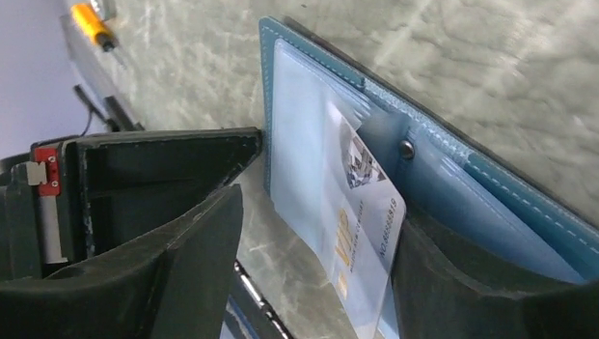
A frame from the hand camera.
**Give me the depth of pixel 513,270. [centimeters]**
7.5

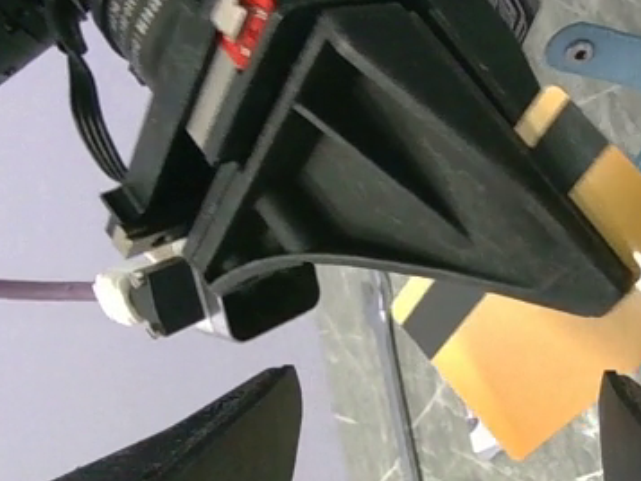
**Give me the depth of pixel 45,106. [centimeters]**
78.8

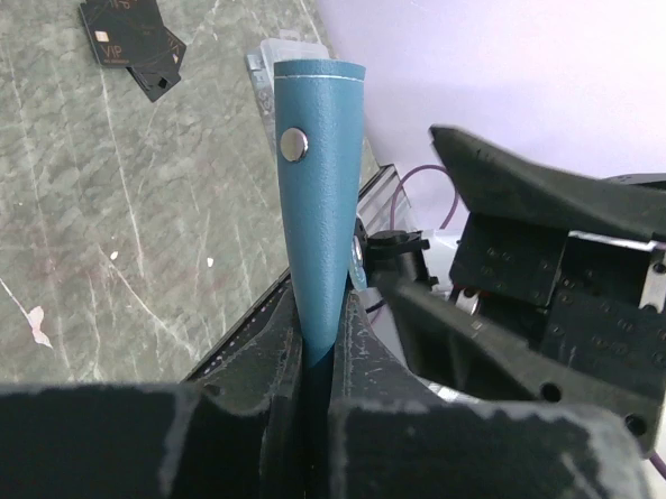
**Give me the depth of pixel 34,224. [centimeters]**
37.5

